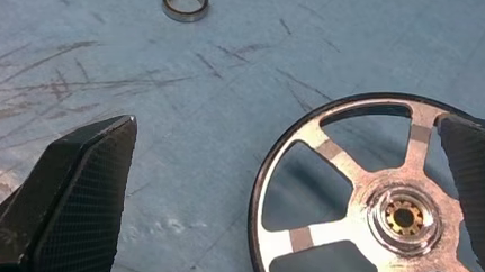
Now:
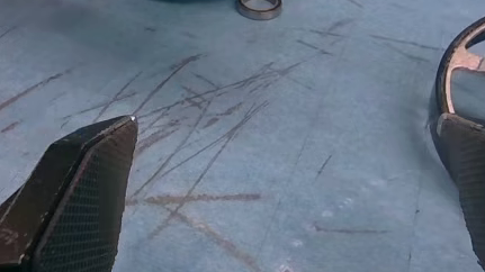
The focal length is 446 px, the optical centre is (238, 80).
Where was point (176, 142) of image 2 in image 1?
[15, 124]
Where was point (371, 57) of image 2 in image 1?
[261, 94]
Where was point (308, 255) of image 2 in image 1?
out of view
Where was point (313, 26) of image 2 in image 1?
[225, 42]
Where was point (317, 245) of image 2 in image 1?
hidden
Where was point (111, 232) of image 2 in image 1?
on the gripper
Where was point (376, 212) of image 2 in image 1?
[153, 254]
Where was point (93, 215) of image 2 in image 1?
on the gripper
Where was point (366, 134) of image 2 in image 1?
[198, 173]
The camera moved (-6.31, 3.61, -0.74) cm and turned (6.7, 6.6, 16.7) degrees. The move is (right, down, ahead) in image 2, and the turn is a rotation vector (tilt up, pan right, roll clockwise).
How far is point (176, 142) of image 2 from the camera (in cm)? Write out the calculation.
Match in image 1: (15, 124)
Lens distortion: small
Without the rotation = (15, 124) rotated by (-6.7, -6.6, -16.7) degrees = (-28, 258)
Parallax in x = -28 - 176 = -204 px
Pixels from centre = -28 - 238 = -266 px
Depth = (focal length * move right - pixels from centre * move ahead) / parallax = (446 * (-6.31) - (-266) * (-0.74)) / (-204) = (-2814.26 - 196.84) / (-204) = -3011.1 / (-204) = 14.8 cm
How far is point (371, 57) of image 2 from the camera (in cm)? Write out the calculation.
Match in image 1: (261, 94)
Lens distortion: small
Without the rotation = (261, 94) rotated by (-6.7, -6.6, -16.7) degrees = (221, 146)
Parallax in x = 221 - 371 = -150 px
Pixels from centre = 221 - 238 = -17 px
Depth = (focal length * move right - pixels from centre * move ahead) / parallax = (446 * (-6.31) - (-17) * (-0.74)) / (-150) = (-2814.26 - 12.58) / (-150) = -2826.84 / (-150) = 18.8 cm
